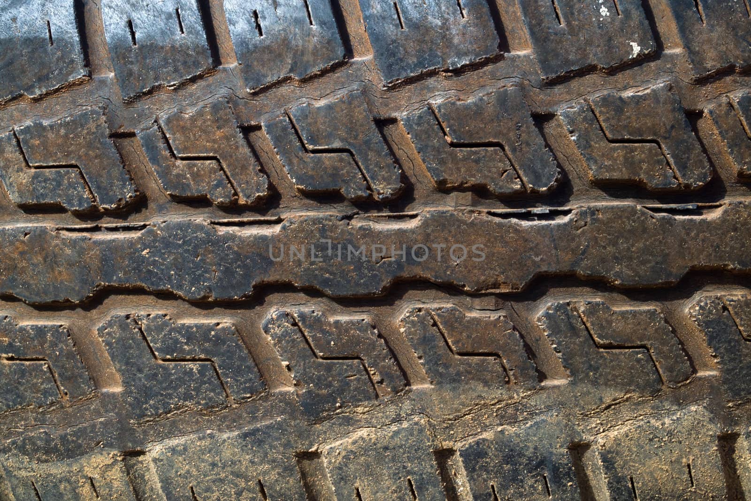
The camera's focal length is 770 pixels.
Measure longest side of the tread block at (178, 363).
0.043 m
